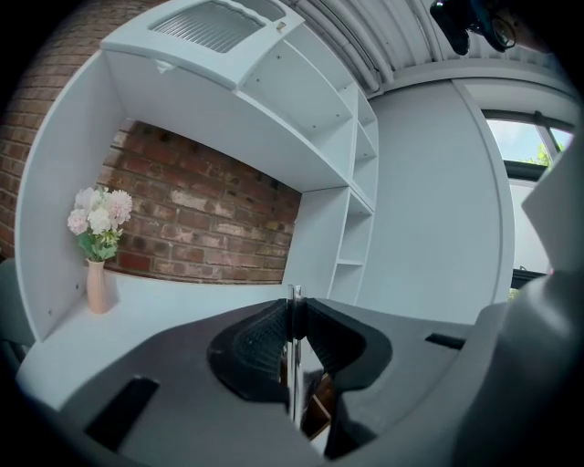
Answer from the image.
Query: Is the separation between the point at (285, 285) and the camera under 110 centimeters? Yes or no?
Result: Yes.
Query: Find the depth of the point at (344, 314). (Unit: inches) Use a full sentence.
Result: The z-distance from the camera to the point at (344, 314) is 2.9 inches.
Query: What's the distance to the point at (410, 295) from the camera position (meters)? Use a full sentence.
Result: The point at (410, 295) appears at a camera distance of 0.445 meters.
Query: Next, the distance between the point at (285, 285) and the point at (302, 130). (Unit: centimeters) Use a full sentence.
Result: The distance separating the point at (285, 285) and the point at (302, 130) is roughly 72.4 centimeters.
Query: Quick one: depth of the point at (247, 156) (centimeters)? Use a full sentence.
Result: Looking through the camera, the point at (247, 156) is about 38.7 centimeters away.
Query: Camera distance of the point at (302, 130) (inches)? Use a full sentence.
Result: Relative to the camera, the point at (302, 130) sits at a depth of 22.9 inches.
